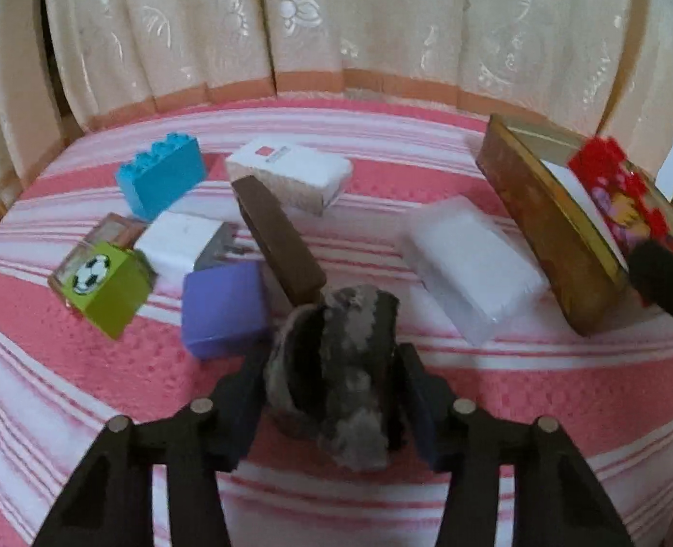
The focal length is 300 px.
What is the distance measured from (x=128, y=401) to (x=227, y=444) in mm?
85

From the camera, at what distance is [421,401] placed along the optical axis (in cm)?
8.0

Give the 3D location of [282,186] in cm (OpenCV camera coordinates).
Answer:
(-3.4, -5.5, 17.9)

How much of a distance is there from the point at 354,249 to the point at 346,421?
103mm

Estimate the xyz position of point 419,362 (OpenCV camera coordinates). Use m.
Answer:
(0.029, 0.031, 0.097)

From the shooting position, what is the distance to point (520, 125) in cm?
22.3

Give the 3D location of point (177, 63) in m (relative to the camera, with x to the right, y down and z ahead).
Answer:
(-0.220, -0.294, 0.288)

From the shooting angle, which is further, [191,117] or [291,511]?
[191,117]

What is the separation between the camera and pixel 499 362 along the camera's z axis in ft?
0.410

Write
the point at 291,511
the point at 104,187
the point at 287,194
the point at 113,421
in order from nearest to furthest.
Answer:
the point at 113,421
the point at 291,511
the point at 287,194
the point at 104,187

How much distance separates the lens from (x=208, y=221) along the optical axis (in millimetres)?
152

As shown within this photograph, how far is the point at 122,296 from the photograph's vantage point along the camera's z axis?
12.4cm

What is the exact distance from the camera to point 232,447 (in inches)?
2.47

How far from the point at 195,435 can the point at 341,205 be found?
0.542ft

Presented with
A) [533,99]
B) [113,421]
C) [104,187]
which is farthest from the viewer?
[533,99]

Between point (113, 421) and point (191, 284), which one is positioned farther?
point (191, 284)

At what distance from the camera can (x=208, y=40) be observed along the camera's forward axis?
0.263 meters

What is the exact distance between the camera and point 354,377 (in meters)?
0.095

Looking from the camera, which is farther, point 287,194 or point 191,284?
point 287,194

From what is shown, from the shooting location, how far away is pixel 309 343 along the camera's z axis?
0.103 m

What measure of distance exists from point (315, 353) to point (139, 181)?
16.7 centimetres

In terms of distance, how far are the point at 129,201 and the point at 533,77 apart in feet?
1.611

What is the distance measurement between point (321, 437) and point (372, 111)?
0.341 metres
